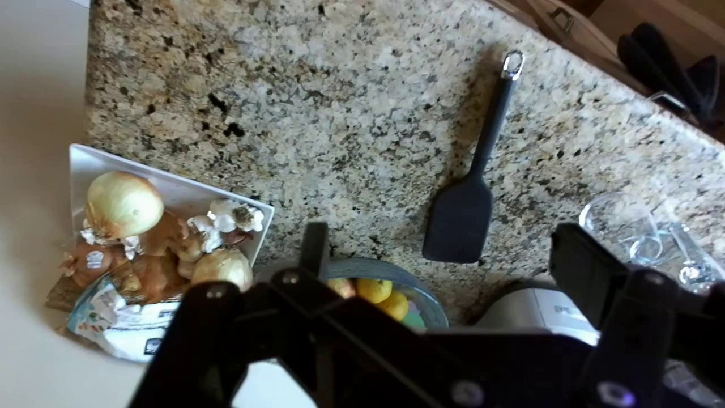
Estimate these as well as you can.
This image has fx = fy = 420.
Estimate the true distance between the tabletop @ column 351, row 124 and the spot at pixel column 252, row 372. Approximately 48.3 centimetres.
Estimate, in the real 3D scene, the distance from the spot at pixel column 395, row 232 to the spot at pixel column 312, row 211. Approximately 13.8 centimetres.
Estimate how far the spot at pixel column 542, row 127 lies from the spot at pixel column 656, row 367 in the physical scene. Approximately 50.9 centimetres.
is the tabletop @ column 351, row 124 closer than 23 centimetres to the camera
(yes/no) No.
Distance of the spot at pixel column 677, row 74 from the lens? Approximately 71.3 centimetres.
